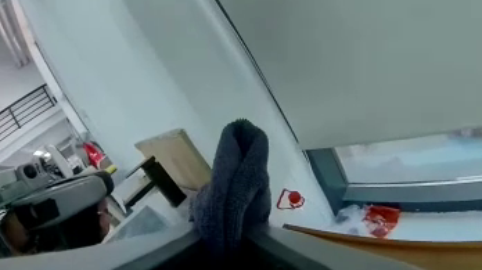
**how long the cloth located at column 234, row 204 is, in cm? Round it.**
6 cm.

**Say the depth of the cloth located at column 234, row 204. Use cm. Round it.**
9 cm.

